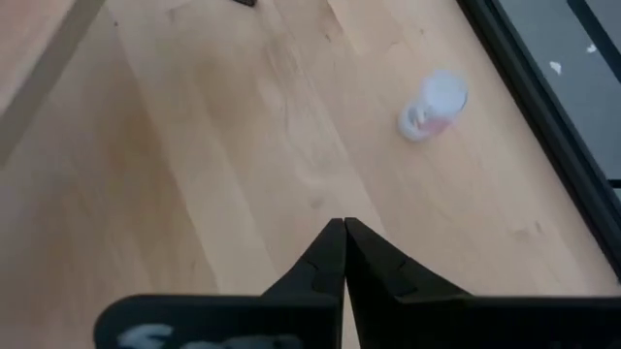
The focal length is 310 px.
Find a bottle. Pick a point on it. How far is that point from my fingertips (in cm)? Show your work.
Where the fingertips would meet: at (342, 229), depth ≈ 10.9 cm
Bottle: at (430, 112), depth ≈ 21.7 cm
Ahead = object depth − fingertip depth = 21.7 − 10.9 = 10.8 cm
Right of the fingertips ≈ 7.2 cm
Down from the fingertips ≈ -6.3 cm
Distance = √(ahead² + right² + down²) = √(10.8² + 7.2² + (-6.3)²) = 14.4 cm
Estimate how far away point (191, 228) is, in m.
0.253
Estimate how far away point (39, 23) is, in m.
0.123
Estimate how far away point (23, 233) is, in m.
0.248
